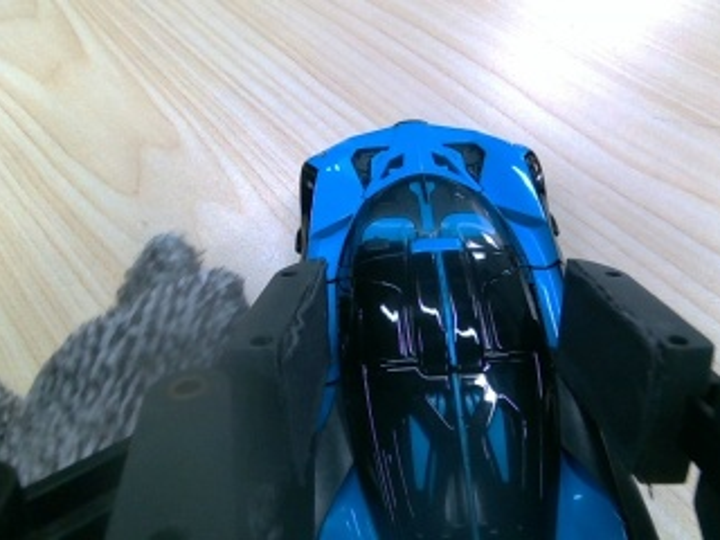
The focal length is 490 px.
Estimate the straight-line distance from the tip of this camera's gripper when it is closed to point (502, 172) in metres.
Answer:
0.04

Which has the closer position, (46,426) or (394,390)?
(394,390)

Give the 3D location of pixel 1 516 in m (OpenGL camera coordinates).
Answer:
(-0.036, -0.025, -0.052)

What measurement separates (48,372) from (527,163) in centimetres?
12.6

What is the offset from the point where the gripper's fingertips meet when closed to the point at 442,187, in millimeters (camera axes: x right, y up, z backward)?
(1, 26, -2)

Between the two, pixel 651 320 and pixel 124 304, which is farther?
pixel 124 304

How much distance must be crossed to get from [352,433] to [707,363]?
53 mm

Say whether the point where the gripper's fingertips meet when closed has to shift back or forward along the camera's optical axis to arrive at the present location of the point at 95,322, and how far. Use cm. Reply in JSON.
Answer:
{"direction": "forward", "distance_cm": 2.4}

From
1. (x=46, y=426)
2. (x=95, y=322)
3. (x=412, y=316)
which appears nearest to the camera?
(x=412, y=316)

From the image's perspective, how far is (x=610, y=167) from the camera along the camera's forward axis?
0.519 feet

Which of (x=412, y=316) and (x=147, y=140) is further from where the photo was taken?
(x=147, y=140)

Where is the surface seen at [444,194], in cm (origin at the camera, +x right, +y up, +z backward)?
(1.9, 1.7, -11.1)

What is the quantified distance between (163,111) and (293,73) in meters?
0.05

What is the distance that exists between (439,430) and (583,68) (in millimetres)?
172

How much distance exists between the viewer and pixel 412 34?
0.681 feet

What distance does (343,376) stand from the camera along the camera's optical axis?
87 mm

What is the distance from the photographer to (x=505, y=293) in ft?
0.28

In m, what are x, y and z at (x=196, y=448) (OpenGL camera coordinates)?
(-0.018, -0.020, -0.055)

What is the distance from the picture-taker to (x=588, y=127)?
169 mm

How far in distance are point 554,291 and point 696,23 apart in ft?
0.61

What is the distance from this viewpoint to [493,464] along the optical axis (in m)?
0.07

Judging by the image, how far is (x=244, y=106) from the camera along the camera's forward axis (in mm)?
190

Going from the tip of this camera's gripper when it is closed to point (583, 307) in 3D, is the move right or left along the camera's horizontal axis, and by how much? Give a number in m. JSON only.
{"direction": "right", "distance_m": 0.019}

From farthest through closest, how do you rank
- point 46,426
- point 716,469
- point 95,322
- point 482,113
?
point 482,113, point 95,322, point 46,426, point 716,469

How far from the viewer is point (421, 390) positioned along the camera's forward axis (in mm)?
78

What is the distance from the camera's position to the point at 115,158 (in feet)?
0.59

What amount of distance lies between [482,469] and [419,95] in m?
0.15
